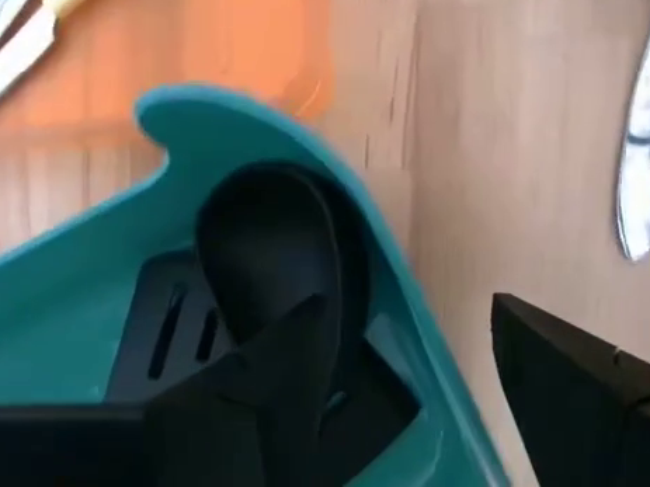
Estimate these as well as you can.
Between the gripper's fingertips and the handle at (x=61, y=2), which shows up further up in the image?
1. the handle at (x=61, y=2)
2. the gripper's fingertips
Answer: 1.
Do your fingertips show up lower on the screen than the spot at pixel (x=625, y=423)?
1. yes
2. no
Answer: 2.
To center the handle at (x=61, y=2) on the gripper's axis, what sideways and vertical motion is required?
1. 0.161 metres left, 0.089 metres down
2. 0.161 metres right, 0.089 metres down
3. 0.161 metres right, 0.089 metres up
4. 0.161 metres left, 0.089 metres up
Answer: 4.
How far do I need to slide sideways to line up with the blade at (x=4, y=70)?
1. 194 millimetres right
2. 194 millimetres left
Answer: 2.
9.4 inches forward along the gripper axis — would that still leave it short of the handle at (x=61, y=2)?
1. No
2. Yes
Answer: 1.
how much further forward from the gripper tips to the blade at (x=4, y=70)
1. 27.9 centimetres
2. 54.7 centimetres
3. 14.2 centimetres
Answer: 3.
